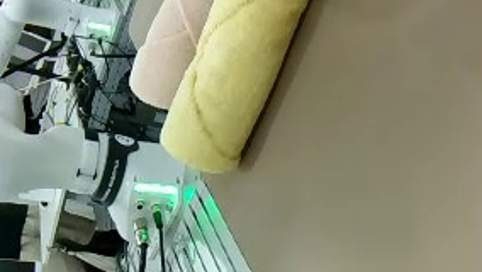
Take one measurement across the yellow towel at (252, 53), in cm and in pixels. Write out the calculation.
Actual size ≈ 7.4 cm
Edges: (203, 34), (280, 65)
Apparent size = √((280 − 203)² + (65 − 34)²) = 83 px
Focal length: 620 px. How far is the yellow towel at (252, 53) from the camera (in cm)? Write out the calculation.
Distance from the camera = focal length × actual size ÷ apparent size = 620 × 7.4 ÷ 83 = 55.3 cm
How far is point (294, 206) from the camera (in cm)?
48.7
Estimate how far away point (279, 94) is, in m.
0.552
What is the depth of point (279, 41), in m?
0.529
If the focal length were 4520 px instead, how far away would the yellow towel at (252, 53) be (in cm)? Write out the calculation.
Distance from the camera = focal length × actual size ÷ apparent size = 4520 × 7.4 ÷ 83 = 403.0 cm
